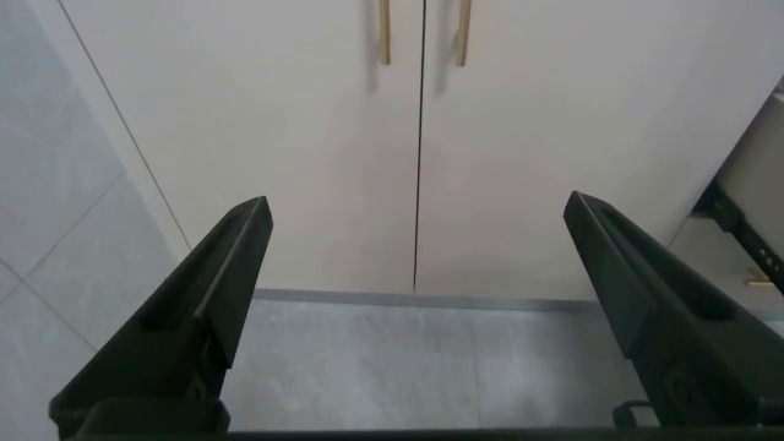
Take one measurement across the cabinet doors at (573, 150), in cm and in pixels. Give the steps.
True span: about 39.1 cm
Edge pixels: (423, 150), (730, 150)
Span in the image = 730 - 423 = 307 px
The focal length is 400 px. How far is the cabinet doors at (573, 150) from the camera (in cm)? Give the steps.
Depth = focal length * true span / span in the image = 400 * 39.1 / 307 = 50.9 cm
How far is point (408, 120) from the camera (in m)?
0.496
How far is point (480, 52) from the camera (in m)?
0.434
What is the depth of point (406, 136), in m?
0.513
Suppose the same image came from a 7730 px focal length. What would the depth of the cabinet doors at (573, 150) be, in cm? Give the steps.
Depth = focal length * true span / span in the image = 7730 * 39.1 / 307 = 984.5 cm
